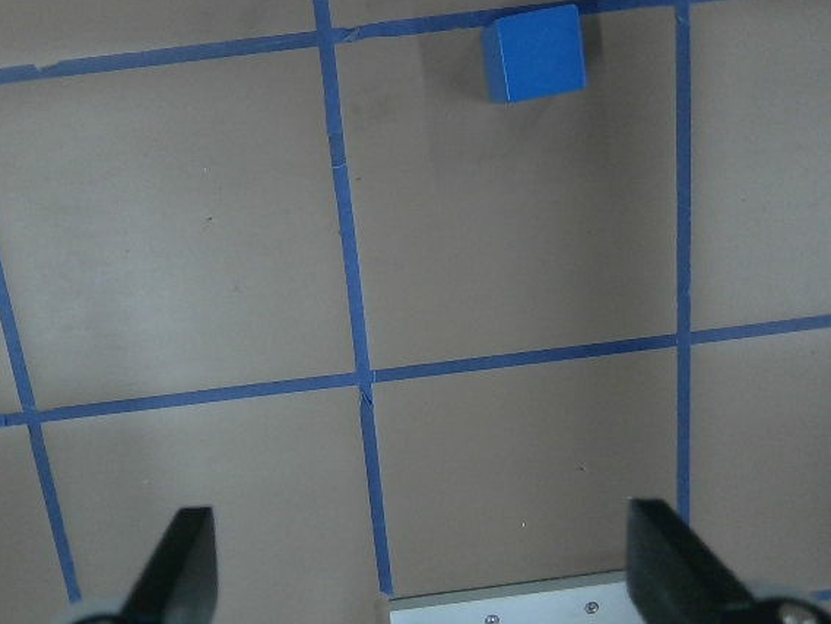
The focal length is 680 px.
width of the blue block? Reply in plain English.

I'd put it at 0.060 m.

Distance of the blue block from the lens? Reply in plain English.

About 0.404 m from the camera.

